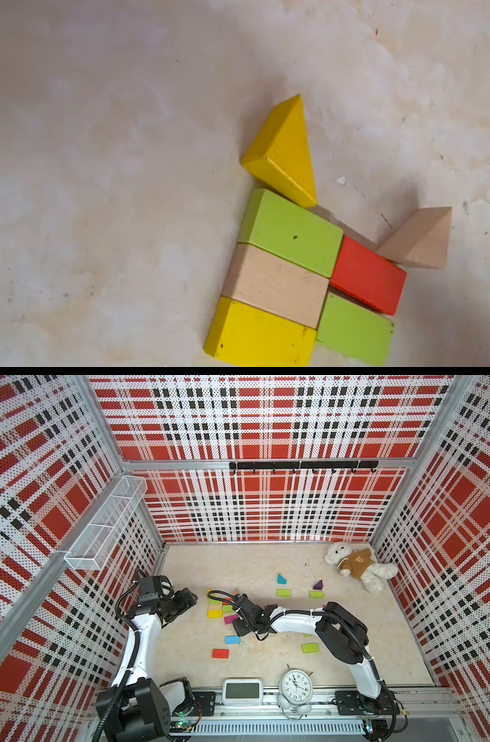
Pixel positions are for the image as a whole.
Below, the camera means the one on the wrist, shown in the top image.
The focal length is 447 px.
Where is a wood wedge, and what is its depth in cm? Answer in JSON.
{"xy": [419, 238], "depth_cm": 28.8}
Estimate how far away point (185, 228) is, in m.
0.238
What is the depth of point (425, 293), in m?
0.330
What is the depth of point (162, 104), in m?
0.231
